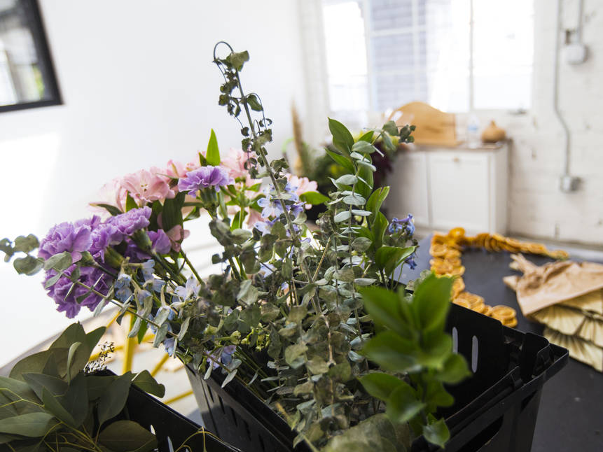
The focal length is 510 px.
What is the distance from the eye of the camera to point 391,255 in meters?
0.53

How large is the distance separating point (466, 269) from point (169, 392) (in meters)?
1.59

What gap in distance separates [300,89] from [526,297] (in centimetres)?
388

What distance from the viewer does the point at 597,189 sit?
136 inches

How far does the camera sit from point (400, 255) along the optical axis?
53cm

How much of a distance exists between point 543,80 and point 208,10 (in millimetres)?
2553

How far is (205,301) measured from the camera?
1.34 ft

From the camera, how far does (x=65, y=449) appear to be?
47cm

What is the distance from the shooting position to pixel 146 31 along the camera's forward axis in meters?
3.64

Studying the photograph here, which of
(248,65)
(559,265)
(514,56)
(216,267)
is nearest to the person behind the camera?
(559,265)

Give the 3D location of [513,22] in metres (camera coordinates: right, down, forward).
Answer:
(1.45, -1.39, 3.48)

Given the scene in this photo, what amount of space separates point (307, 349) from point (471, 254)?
4.34 feet

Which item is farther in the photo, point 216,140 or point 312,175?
point 312,175

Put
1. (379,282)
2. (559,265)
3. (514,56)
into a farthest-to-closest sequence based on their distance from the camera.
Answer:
(514,56) → (559,265) → (379,282)

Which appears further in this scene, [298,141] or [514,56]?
[298,141]

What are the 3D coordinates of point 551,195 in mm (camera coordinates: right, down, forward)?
(1800, -219, 3647)

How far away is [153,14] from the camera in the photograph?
12.1 ft

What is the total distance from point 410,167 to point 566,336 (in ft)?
9.84

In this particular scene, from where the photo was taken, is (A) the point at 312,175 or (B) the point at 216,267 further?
(A) the point at 312,175

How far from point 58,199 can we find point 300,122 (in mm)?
2220

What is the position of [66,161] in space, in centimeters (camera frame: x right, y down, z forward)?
(-155, -43, 334)

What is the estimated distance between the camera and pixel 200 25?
3975 mm

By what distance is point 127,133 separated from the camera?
143 inches
